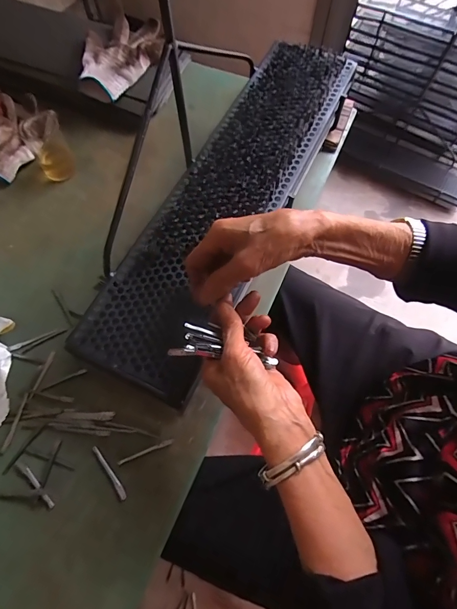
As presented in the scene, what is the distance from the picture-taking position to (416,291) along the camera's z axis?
376 millimetres

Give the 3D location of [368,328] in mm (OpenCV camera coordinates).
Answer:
(204, 35, 511)

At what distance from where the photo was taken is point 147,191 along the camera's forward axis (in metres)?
0.562

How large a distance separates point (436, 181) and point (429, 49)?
1.383ft

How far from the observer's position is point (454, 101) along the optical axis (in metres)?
1.231

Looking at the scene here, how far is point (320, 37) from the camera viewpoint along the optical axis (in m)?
1.330

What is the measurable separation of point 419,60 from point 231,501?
1.467 m

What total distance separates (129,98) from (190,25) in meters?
1.243

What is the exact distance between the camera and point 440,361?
43.2cm

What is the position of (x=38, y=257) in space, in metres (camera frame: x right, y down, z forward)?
(-0.278, -0.068, 0.514)

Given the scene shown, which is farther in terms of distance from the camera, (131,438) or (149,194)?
(149,194)

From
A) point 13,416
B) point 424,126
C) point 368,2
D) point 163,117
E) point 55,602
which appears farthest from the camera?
point 424,126

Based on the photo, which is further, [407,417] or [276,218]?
[407,417]

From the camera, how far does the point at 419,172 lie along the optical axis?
4.282ft

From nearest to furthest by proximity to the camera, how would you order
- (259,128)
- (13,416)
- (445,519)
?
(445,519)
(13,416)
(259,128)

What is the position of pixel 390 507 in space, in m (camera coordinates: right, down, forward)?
(0.151, 0.189, 0.327)

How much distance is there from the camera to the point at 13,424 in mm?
416

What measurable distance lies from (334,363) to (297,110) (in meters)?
0.379

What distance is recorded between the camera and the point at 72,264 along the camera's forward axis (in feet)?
1.641

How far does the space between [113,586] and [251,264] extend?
348mm

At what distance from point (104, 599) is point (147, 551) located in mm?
56

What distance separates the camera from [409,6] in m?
1.176

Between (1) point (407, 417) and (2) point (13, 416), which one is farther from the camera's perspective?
(2) point (13, 416)
